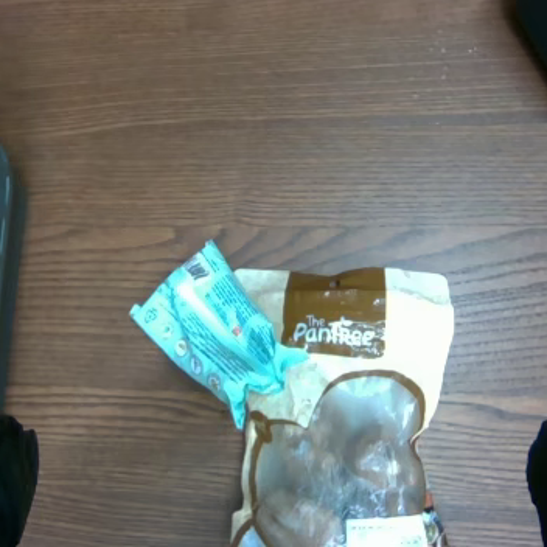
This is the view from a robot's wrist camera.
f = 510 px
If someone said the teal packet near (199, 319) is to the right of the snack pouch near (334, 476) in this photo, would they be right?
no
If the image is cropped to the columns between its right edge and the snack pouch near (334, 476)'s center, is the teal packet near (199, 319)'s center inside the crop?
no
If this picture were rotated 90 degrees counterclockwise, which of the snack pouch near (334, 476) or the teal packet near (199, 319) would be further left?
the teal packet
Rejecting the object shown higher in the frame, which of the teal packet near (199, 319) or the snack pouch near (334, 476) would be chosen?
the snack pouch
